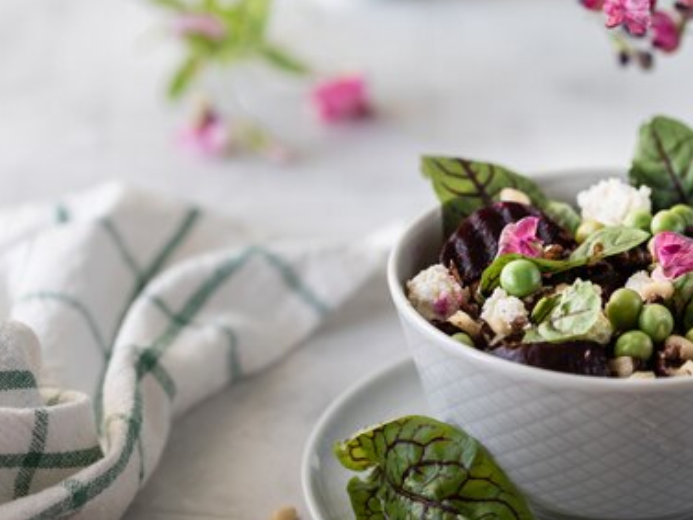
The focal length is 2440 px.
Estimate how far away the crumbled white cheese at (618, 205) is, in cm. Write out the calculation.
Edges: (576, 203), (651, 201)
True size ≈ 2.3 cm
Size in the image = √((651 − 576)² + (203 − 201)²) = 75 px
Distance = focal length × true size / size in the image = 2440 × 2.3 / 75 = 74.8 cm
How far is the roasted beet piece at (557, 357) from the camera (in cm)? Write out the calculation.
Edges: (491, 350), (609, 362)
True size ≈ 3.3 cm
Size in the image = √((609 − 491)² + (362 − 350)²) = 119 px
Distance = focal length × true size / size in the image = 2440 × 3.3 / 119 = 67.7 cm
